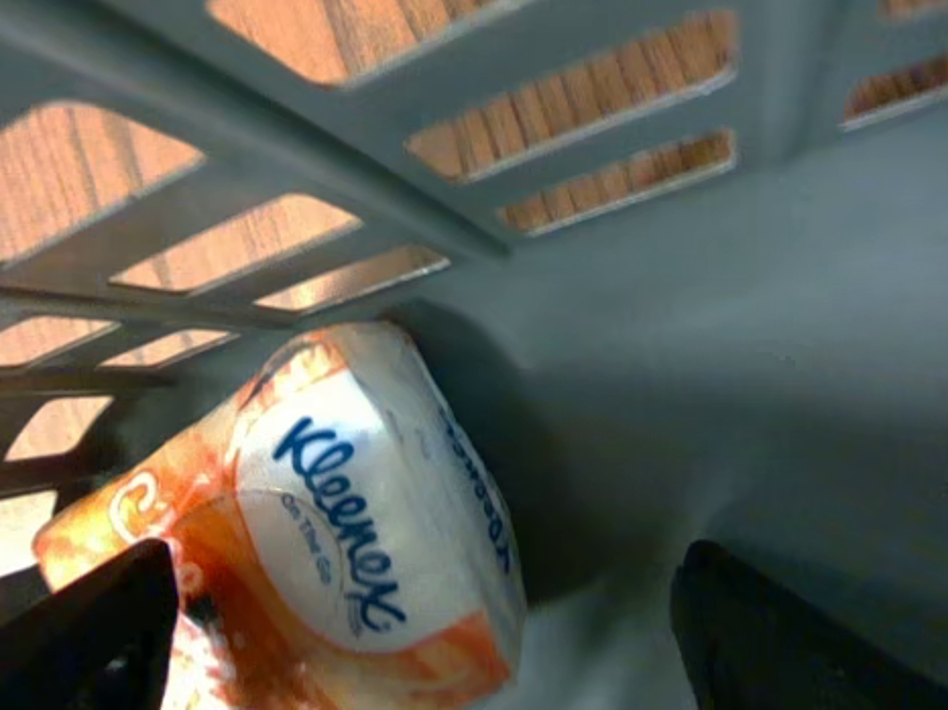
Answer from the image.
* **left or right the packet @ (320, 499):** Left
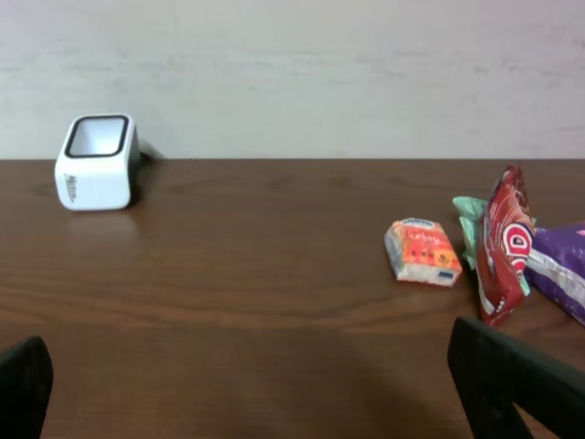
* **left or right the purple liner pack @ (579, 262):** Right
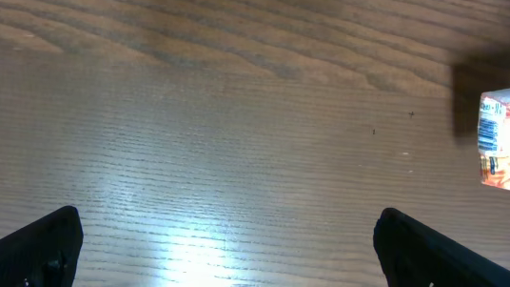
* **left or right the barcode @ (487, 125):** Right
